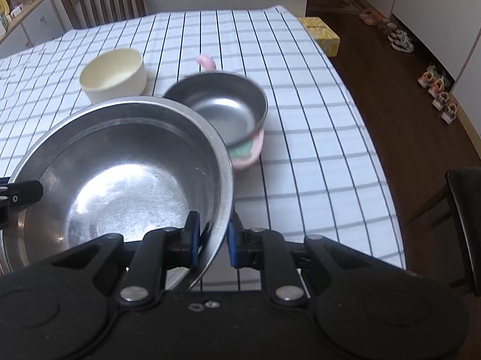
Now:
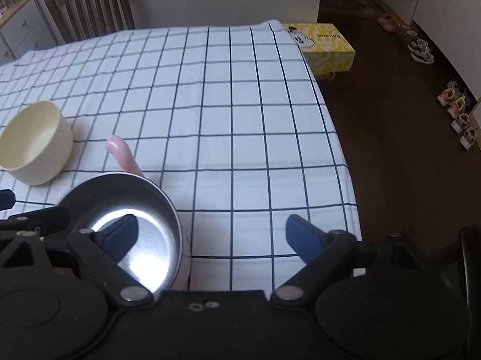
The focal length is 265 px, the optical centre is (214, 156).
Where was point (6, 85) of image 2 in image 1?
[52, 56]
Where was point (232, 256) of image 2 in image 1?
[284, 132]
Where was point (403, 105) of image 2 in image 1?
[387, 88]
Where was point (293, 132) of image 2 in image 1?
[306, 68]
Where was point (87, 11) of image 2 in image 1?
[101, 9]
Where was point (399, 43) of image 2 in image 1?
[380, 34]
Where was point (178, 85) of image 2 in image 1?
[220, 45]
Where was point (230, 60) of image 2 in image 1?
[254, 30]
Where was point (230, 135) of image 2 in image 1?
[265, 70]
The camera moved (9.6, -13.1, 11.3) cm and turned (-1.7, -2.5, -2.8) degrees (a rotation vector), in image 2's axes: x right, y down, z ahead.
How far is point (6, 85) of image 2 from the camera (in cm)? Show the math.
In image 1: (52, 56)
Lens distortion: too large to triangulate
Depth ≈ 44.6 cm
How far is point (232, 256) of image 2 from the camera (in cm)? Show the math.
In image 1: (284, 132)
Lens distortion: too large to triangulate
Depth ≈ 23.4 cm
